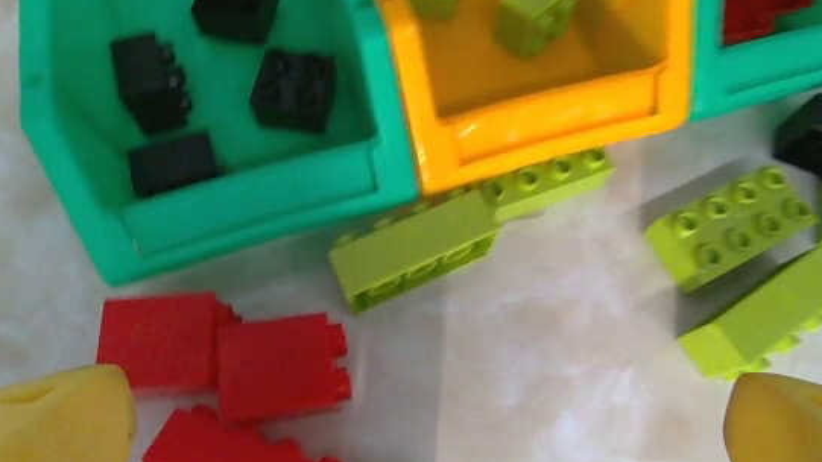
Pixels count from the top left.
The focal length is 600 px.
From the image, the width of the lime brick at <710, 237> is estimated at 1 inch.
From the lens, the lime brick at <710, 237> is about 10 inches away.
